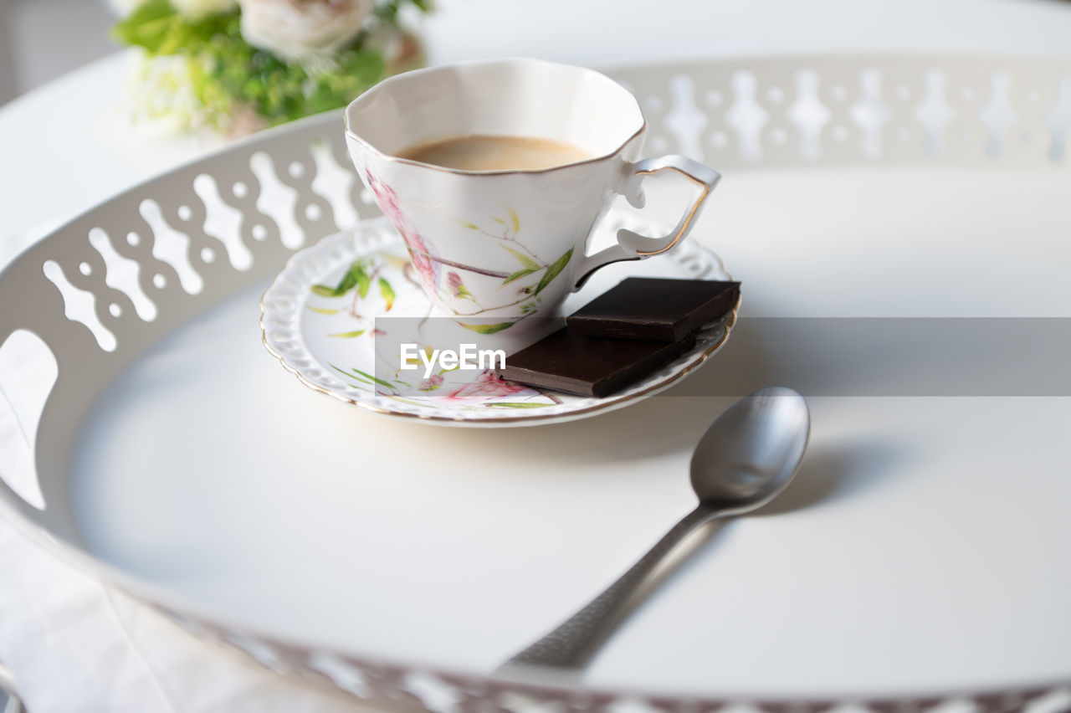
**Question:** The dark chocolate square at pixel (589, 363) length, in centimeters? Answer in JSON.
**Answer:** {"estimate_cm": 5.6}

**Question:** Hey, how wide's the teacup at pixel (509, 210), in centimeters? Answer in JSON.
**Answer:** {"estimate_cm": 8.2}

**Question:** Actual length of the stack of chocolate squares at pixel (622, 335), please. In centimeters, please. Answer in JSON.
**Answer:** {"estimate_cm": 7.2}

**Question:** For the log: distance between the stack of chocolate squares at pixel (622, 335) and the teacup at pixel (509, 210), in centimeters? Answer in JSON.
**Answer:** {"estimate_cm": 4.8}

